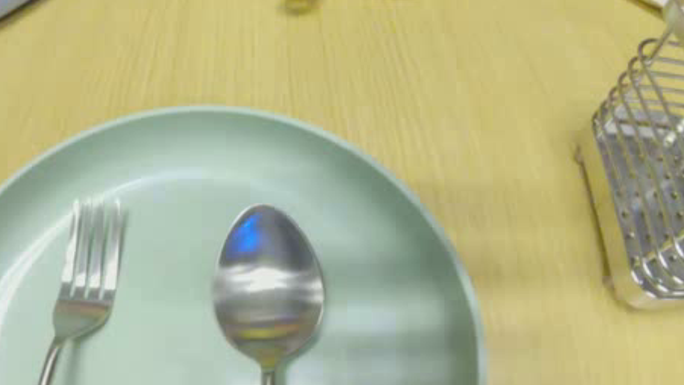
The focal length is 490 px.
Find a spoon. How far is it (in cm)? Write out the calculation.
Pixel: (264, 272)
Edges: (215, 313), (307, 343)
Apparent span = √((307 - 215)² + (343 - 313)²) = 97 px
True span ≈ 3.2 cm
Distance = focal length × true span / apparent span = 490 × 3.2 / 97 = 16.2 cm
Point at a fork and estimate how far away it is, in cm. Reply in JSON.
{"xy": [88, 276], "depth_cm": 17.5}
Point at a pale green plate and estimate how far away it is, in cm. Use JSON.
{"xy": [190, 162], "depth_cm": 19.3}
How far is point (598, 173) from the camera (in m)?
0.179
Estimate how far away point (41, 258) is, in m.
0.179
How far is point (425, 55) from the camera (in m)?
0.241
